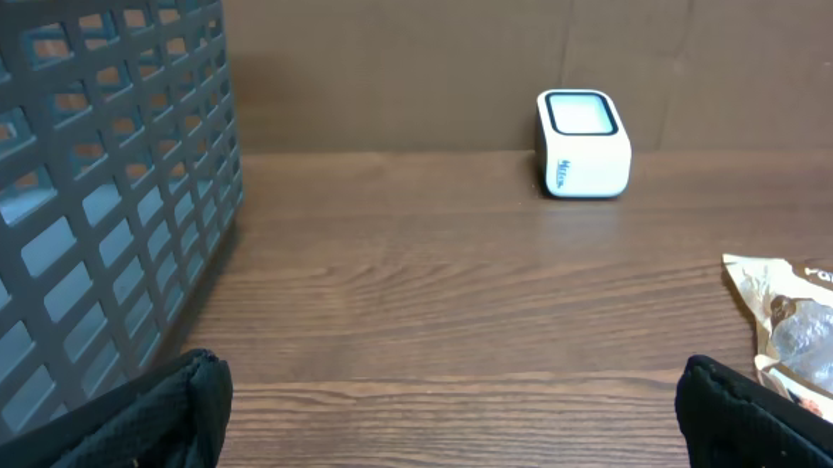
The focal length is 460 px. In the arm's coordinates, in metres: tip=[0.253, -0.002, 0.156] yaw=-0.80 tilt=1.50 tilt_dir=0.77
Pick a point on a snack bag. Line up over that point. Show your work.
Snack bag: at (826, 312)
Where the gripper would land: below the image
Gap right in the image ≈ 0.246 m
Gap up in the image ≈ 0.157 m
Image right, in the arm's axes = (cos(yaw), sin(yaw)) = (cos(-0.80), sin(-0.80)) = (0.697, -0.717)
Image up, in the arm's axes = (-sin(yaw), cos(yaw)) = (0.717, 0.697)
Move = gap right × image right + gap up × image up = 0.246 × (0.697, -0.717) + 0.157 × (0.717, 0.697) = (0.284, -0.067) m
Goal = tip + move = (0.253, -0.002) + (0.284, -0.067) = (0.537, -0.069) m
Distance to move = √(0.284² + (-0.067)²) = 0.292 m
Already lined up (within 0.02 m)? 0.292 ≥ 0.02, so no
